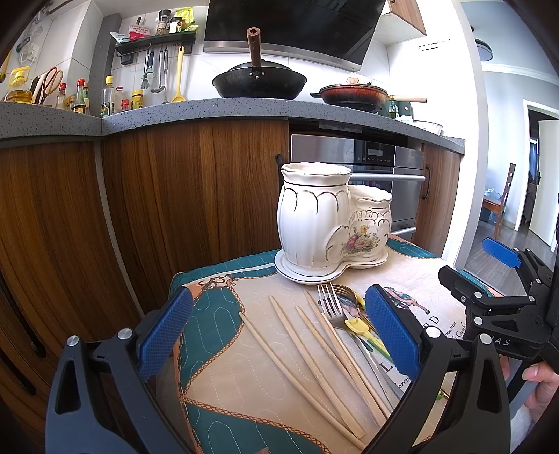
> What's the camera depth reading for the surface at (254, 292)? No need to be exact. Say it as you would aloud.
two hundred sixty-five millimetres
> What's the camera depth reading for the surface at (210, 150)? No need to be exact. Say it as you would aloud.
four hundred forty-eight millimetres
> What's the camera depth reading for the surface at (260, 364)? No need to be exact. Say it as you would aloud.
one hundred sixty-nine millimetres
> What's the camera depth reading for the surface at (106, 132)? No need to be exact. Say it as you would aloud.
three hundred twenty-one millimetres
